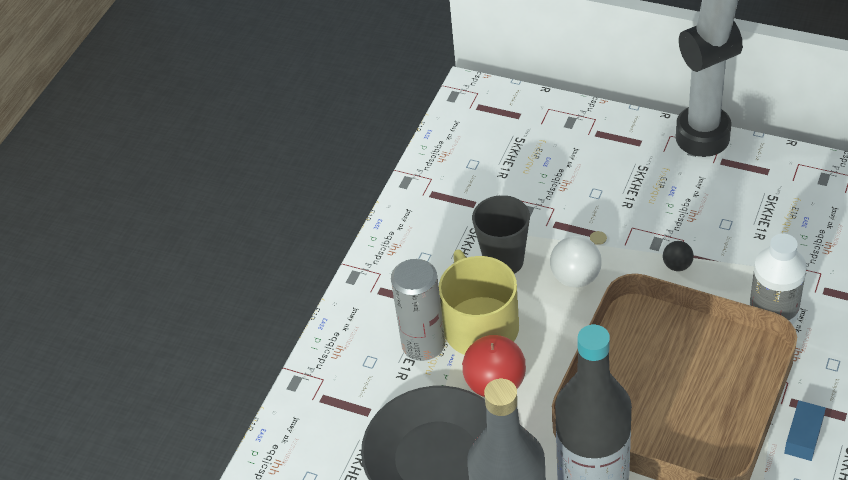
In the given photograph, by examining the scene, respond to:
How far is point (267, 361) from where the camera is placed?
2611 mm

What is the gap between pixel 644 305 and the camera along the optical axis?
5.833 ft

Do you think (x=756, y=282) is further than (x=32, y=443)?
No

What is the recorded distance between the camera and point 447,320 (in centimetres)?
172.9

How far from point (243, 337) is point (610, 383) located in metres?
1.323

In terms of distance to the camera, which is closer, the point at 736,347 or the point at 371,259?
the point at 736,347

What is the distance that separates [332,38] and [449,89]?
115.0 cm

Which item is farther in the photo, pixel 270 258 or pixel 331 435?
pixel 270 258

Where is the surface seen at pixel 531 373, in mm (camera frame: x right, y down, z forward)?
(126, 157, 1730)

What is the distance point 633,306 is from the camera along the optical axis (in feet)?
5.834

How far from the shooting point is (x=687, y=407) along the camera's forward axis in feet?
5.504

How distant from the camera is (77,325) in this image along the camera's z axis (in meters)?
2.702

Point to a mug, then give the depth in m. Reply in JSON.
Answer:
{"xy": [478, 296], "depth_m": 1.805}

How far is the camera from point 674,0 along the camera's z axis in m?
3.148

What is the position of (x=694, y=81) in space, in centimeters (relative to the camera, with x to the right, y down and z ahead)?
(34.2, -20.0, 186.1)

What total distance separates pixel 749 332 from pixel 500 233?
328 mm

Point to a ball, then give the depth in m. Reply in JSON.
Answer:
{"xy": [575, 261], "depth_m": 1.763}

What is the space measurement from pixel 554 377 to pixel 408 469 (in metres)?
0.208

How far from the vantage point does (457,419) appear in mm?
1689
